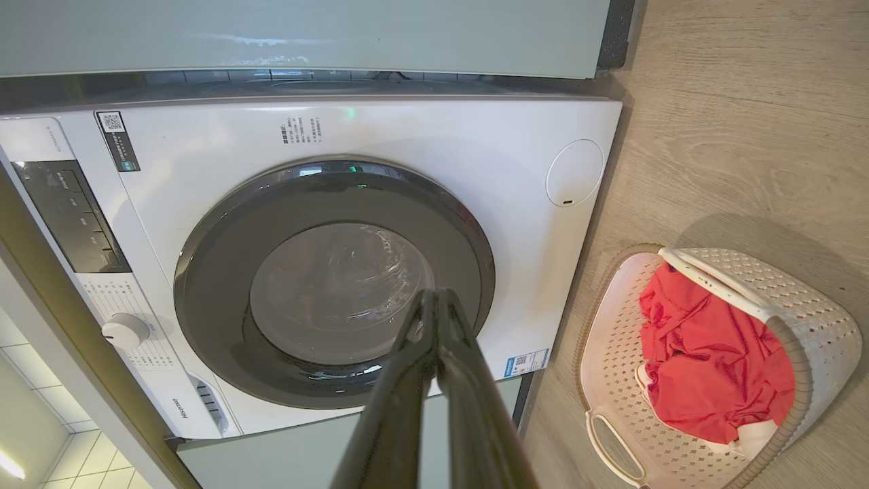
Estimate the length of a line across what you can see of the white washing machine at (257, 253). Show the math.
Physical size: about 80.5 cm
Opposite edges: (74, 282), (594, 202)
Size in the image = sqrt((594 - 74)^2 + (282 - 202)^2) = 526 px
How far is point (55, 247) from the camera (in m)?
0.415
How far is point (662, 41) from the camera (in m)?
0.474
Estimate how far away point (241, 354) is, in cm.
52.5
